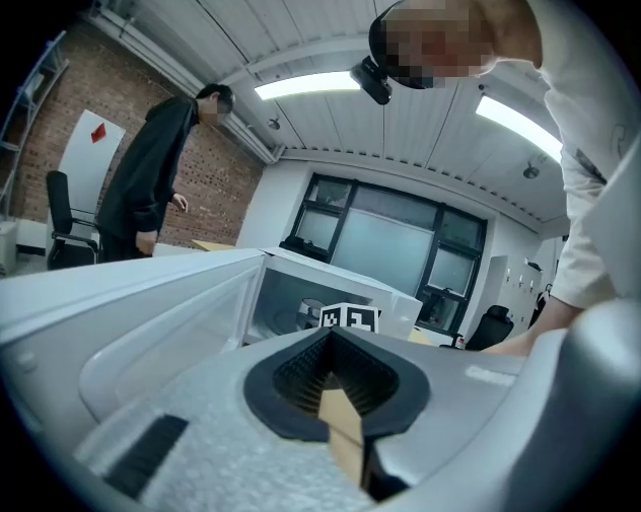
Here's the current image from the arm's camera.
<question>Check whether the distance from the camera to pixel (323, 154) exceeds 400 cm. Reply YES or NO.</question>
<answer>NO</answer>
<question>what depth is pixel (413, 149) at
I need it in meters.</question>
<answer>About 1.722 m.</answer>
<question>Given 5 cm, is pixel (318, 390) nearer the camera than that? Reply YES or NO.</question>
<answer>NO</answer>
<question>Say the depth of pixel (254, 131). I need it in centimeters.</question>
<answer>Its depth is about 231.8 cm.</answer>
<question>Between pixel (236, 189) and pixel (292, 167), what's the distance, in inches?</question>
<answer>47.6 in or so.</answer>
